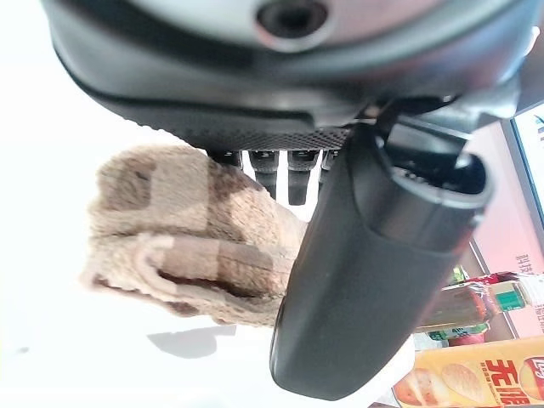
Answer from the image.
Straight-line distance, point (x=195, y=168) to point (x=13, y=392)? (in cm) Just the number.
10.0
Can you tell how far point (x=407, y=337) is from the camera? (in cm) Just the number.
7.4
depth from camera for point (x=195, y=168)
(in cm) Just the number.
10.1
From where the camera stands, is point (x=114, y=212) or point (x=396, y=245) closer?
point (x=396, y=245)
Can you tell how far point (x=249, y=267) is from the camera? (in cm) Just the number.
10.7
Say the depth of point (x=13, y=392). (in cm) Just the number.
8.6
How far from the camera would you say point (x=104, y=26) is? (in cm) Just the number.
4.0
